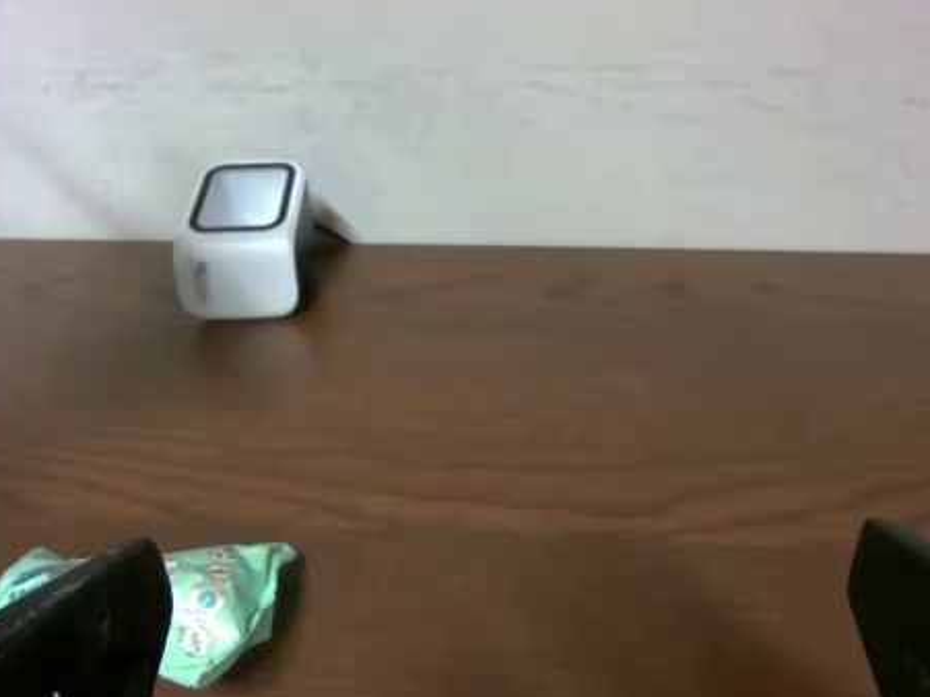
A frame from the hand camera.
[INFO] distance, fingertips to the green packet: 0.20 m
